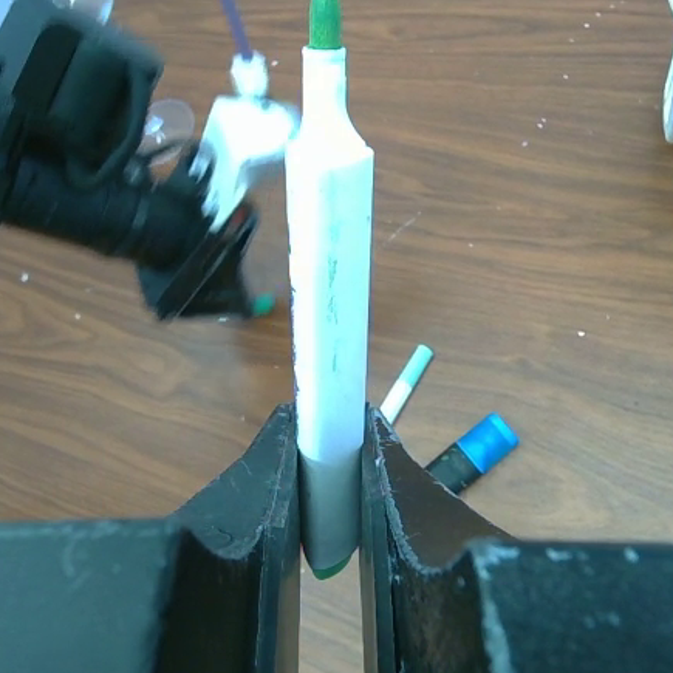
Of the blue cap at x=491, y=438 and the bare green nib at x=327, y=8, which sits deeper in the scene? blue cap
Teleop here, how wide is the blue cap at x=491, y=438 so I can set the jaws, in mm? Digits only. 33
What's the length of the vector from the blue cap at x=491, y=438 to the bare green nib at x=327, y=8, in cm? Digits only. 35
